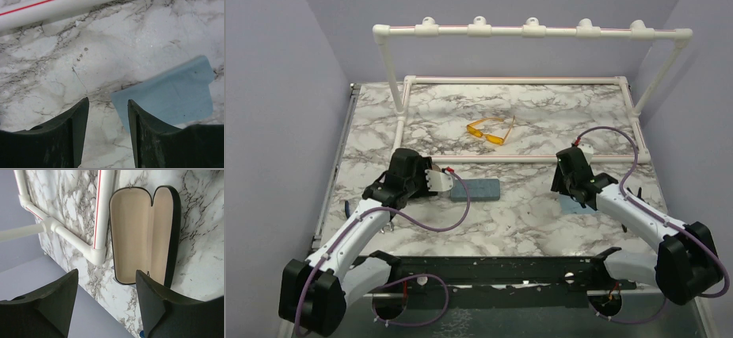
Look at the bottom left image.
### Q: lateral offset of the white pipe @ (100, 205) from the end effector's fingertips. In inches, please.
Looks like 0.6in to the left.

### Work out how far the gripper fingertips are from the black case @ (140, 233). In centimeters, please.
Close to 10.2cm.

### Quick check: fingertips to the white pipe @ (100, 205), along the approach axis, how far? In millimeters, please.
About 131mm along the axis.

